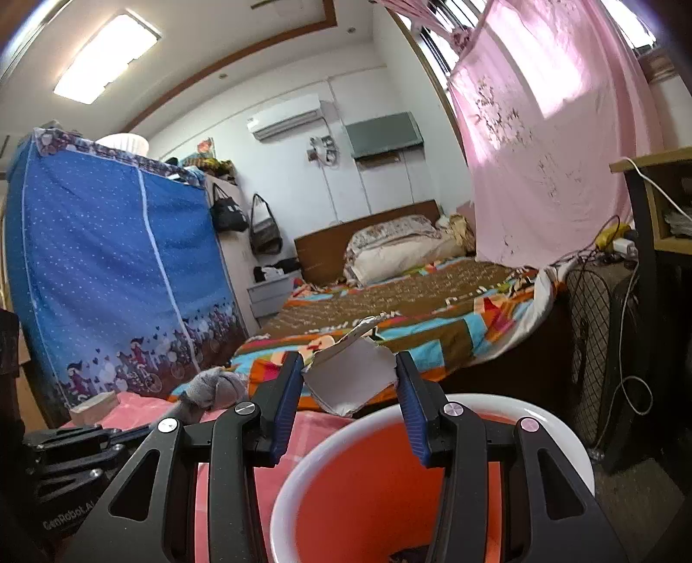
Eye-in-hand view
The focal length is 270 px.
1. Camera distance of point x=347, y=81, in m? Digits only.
2.28
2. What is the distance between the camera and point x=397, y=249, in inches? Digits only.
75
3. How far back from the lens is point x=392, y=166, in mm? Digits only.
2402
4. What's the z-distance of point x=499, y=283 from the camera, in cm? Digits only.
91
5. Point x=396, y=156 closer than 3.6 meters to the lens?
Yep.
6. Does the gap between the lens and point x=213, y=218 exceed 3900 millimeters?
Nope.
